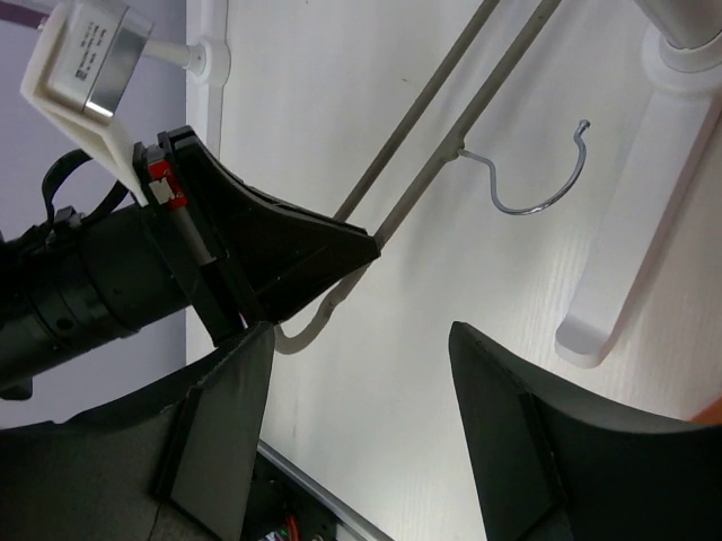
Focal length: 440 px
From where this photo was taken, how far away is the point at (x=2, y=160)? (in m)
0.529 meters
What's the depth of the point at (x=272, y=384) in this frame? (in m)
0.548 meters
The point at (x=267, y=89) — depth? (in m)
0.499 meters
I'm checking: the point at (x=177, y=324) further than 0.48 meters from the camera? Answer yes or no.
yes
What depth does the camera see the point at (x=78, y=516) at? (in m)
0.054 meters
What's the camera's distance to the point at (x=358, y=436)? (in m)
0.449 meters
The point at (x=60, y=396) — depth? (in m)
0.631 meters
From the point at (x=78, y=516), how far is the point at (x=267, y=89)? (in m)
0.511 meters
